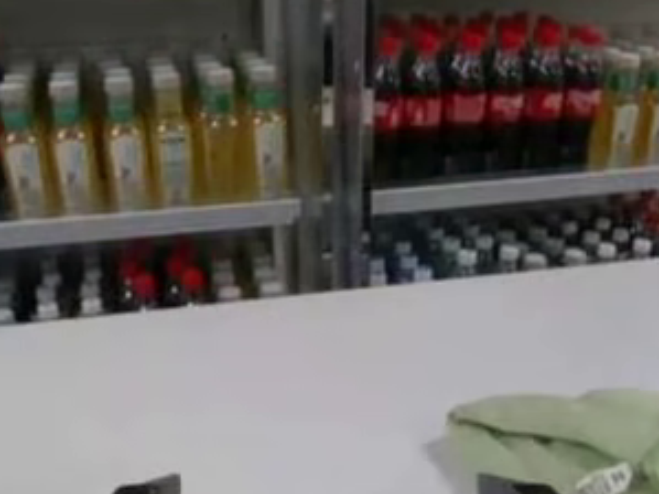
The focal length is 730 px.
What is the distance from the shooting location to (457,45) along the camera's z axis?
1.196 metres

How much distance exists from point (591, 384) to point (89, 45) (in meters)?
1.110

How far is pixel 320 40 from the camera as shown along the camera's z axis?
100.9 centimetres

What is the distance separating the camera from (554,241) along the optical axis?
140.0cm

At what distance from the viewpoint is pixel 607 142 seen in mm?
1298

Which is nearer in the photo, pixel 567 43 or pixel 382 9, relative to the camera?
pixel 567 43

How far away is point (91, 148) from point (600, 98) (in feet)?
2.732

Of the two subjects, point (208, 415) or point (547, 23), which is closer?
point (208, 415)

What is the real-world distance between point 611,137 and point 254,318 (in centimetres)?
92.8

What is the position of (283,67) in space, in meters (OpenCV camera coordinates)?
(-0.072, -0.268, 1.120)

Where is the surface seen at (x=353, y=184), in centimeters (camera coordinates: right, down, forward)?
(3.2, -8.7, 104.8)

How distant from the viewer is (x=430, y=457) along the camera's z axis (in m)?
0.416

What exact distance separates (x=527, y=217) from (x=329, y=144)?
0.647m

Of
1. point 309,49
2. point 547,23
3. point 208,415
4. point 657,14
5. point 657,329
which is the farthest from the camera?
point 657,14

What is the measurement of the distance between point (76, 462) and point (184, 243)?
88.9 cm

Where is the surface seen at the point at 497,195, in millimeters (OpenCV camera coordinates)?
(275, -83, 1235)

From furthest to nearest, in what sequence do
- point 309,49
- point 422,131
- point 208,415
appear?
point 422,131 → point 309,49 → point 208,415

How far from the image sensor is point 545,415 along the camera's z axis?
408 mm

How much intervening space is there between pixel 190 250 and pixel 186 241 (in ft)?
0.073

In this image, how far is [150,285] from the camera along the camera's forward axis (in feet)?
3.736

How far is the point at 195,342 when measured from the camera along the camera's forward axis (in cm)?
53.7

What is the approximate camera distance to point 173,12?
134.0 cm
